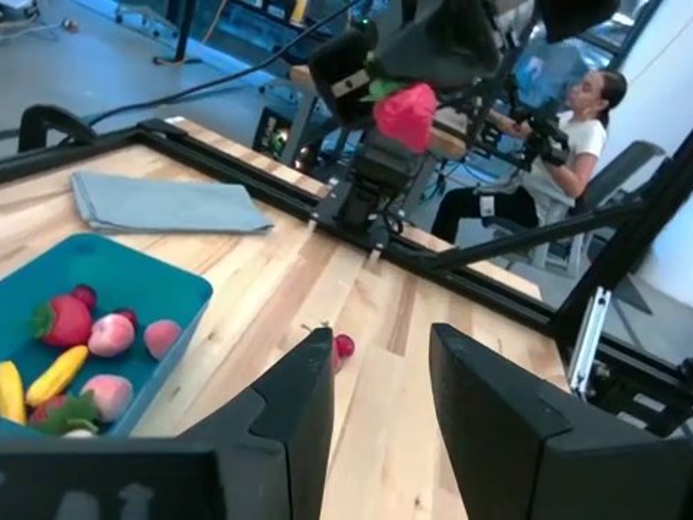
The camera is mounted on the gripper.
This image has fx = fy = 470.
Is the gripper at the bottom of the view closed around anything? No, its jaws look open and empty
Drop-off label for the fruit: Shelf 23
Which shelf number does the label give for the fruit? The label says the fruit goes to shelf 23.
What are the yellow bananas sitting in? A teal bin
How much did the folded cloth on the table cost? Can't tell from the photo
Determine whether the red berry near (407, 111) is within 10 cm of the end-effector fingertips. nope
